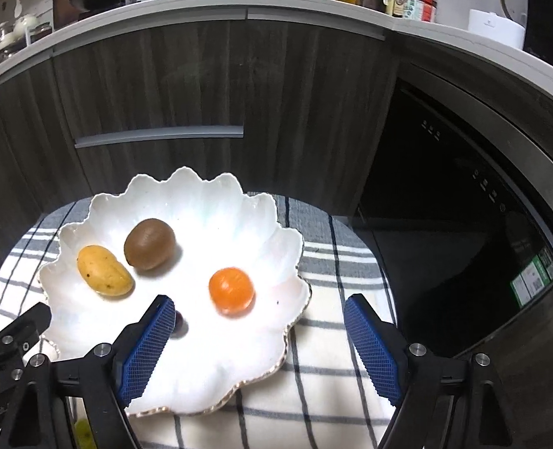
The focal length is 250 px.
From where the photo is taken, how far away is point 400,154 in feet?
1.919

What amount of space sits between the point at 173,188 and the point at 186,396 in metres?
0.247

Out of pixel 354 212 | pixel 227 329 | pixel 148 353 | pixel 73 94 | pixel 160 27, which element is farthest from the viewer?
pixel 354 212

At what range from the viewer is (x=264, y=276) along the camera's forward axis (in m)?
0.267

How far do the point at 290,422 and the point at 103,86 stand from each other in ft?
2.758

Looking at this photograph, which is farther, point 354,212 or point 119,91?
point 354,212

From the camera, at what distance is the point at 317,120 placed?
0.679 m

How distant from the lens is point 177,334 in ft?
0.745

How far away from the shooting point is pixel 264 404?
194mm

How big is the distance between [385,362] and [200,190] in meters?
0.290

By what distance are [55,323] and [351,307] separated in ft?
0.868

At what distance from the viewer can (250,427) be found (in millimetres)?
175

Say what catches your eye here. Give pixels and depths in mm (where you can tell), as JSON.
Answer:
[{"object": "plum", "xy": [180, 323]}, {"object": "tangerine", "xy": [231, 291], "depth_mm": 233}, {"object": "mango", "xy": [105, 271], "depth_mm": 225}]

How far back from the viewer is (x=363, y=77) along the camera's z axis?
582 millimetres

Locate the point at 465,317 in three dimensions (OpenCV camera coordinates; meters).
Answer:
(0.347, 0.166, 0.344)

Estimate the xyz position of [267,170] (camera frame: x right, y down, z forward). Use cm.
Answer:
(-2.9, -17.1, 79.5)

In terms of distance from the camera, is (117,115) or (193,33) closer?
(193,33)

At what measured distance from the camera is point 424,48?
0.399 metres
